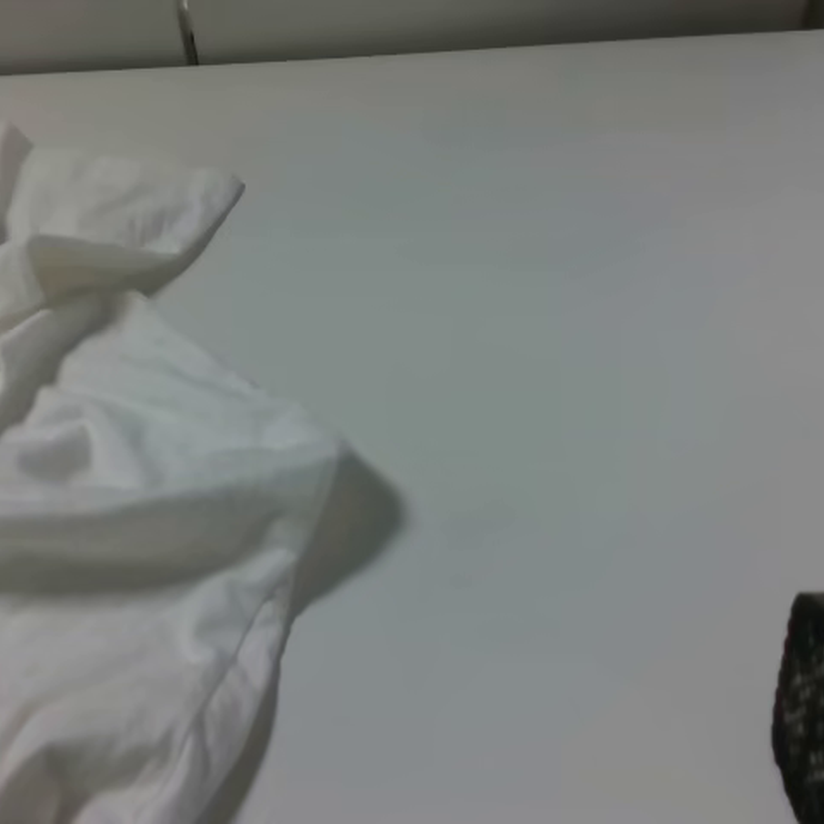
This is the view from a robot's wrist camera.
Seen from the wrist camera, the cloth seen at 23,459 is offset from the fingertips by 14 cm to the left.
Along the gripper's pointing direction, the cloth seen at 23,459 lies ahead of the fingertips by 31 cm.
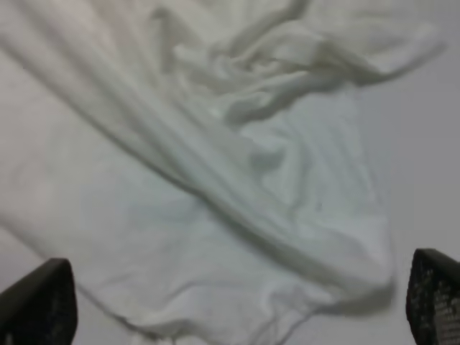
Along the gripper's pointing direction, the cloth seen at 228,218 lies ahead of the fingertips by 22 cm.
